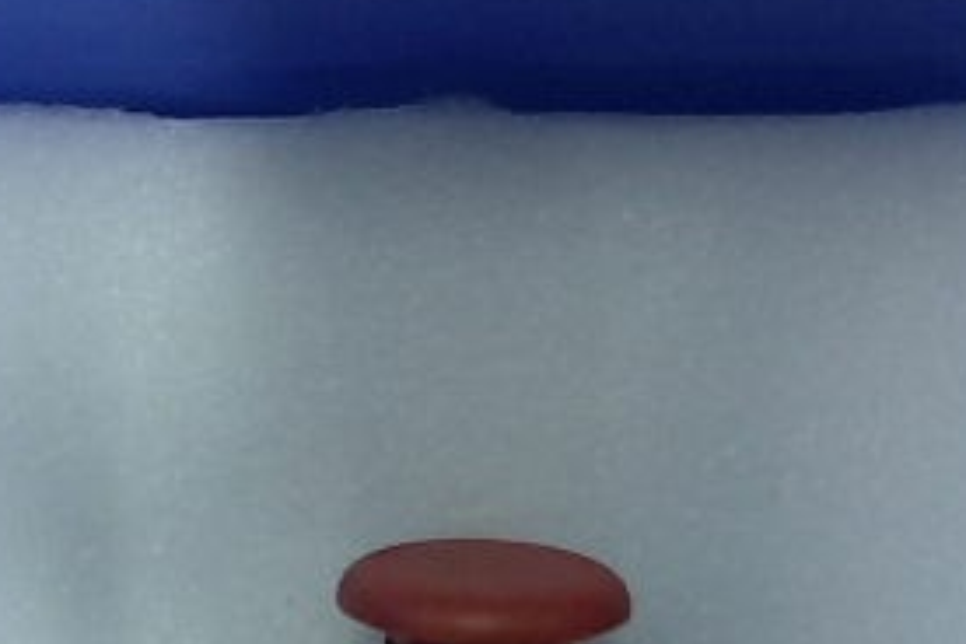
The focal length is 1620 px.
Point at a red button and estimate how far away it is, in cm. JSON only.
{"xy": [463, 603], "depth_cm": 20.4}
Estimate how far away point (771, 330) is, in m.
0.234
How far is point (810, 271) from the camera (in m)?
0.232
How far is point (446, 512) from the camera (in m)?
0.238
